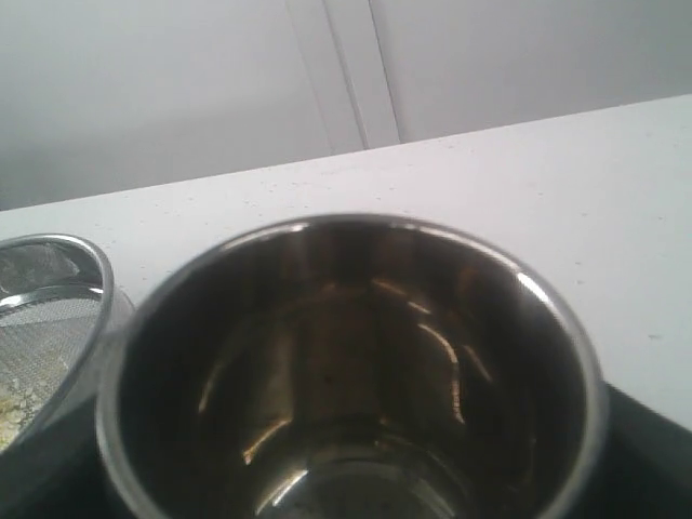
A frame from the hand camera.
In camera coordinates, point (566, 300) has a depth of 25.6 cm.
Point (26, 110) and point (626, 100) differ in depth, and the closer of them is point (626, 100).
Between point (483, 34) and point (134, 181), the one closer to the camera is point (483, 34).
